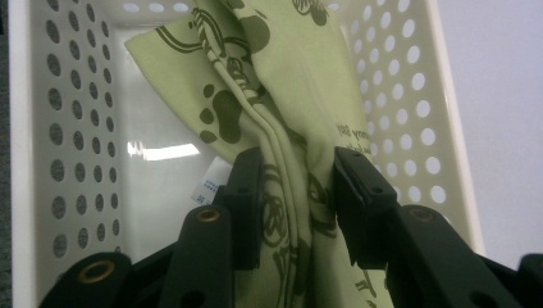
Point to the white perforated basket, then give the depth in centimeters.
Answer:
(410, 96), 14.7 centimeters

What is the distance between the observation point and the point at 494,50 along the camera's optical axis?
227mm

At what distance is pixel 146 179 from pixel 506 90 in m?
0.283

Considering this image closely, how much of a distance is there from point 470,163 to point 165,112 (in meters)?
0.227

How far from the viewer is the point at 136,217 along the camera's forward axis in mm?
170

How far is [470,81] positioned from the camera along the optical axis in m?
0.220

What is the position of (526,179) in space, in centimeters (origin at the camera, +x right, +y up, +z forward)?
(20.6, -2.0, 22.2)

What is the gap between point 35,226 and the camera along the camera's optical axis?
0.096 meters

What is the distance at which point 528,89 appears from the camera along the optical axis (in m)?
0.230

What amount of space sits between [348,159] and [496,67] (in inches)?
8.67

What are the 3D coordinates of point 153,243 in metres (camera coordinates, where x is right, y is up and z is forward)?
(-0.073, -0.055, 0.171)

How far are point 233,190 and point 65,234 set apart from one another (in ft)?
0.280

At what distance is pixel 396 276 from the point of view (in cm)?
6.4

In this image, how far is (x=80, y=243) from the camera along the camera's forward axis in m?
0.122

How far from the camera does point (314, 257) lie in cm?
8.8

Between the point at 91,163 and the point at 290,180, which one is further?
the point at 91,163

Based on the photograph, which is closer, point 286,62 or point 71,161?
point 286,62

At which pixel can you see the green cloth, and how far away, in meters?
[282,84], 0.092 meters

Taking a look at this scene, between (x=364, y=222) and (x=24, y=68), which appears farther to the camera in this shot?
(x=24, y=68)
